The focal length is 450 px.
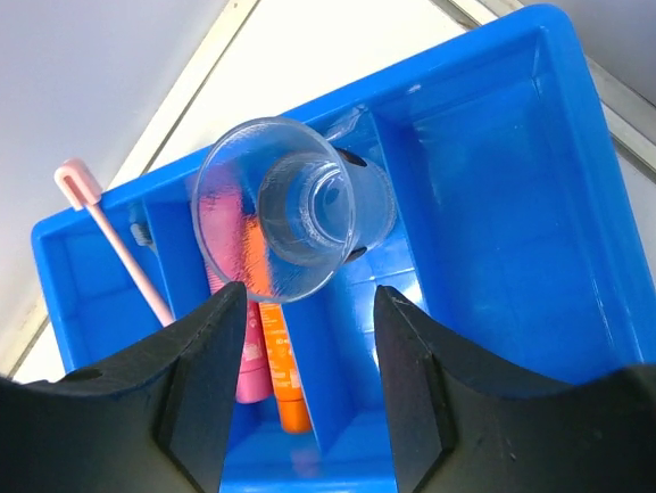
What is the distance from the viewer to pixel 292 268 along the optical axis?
8.51 inches

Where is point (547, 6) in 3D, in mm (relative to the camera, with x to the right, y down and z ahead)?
(89, -98, 180)

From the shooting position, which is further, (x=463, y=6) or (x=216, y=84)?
(x=216, y=84)

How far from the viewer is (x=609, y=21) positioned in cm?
22.8

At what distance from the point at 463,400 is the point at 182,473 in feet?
0.168

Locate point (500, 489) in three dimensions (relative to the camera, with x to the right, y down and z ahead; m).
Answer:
(0.022, 0.031, 0.058)

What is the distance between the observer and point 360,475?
0.233 m

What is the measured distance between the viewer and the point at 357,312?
308mm

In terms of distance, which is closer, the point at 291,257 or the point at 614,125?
the point at 291,257

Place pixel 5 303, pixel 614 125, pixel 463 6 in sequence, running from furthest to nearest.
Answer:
1. pixel 5 303
2. pixel 463 6
3. pixel 614 125

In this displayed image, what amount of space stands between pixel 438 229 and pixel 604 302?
9.6cm

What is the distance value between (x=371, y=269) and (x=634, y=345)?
0.155 metres

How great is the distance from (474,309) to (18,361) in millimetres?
480

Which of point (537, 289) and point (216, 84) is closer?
point (537, 289)

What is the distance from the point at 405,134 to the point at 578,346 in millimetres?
159

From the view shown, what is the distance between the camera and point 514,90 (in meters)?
0.255

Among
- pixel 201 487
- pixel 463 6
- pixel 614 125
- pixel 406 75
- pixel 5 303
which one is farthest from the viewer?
pixel 5 303

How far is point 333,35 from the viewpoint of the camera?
0.300 metres

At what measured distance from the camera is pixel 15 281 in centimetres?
42.2

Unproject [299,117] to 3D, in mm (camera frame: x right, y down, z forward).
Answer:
(-14, -64, 223)

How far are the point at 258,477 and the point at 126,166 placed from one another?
28.5cm

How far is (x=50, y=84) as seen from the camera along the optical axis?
292 millimetres

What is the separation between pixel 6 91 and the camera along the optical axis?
27.2 cm
